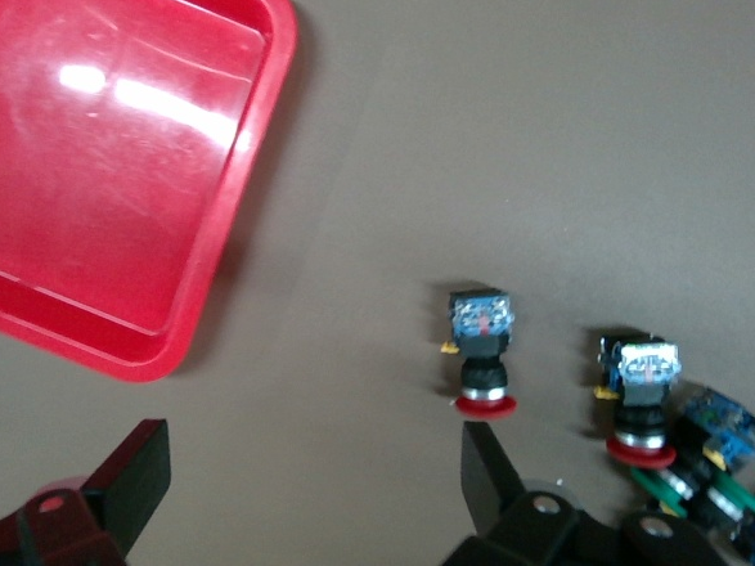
1. How much should the claw move across and up or down to aim at the red tray at (107, 80) (mm)? Answer in JSON. Count right and down as positive.
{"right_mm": -146, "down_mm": -166}
2. What's the forward offset of the red tray at (107, 80) from the fingertips along the tool axis (mm)? Answer in JSON.
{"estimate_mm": 172}
